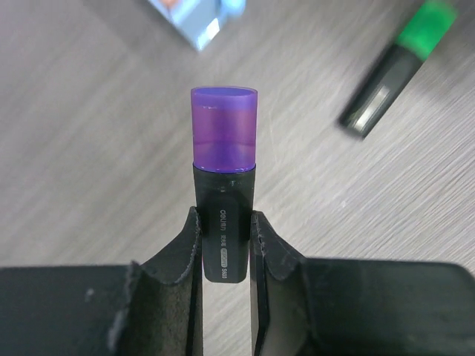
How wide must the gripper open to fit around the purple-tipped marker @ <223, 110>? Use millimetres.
26 millimetres
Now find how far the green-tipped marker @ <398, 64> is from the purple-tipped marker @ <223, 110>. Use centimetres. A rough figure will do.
17 centimetres
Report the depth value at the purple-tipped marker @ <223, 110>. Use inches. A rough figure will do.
4 inches
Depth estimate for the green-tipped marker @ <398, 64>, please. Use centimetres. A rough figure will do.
21 centimetres
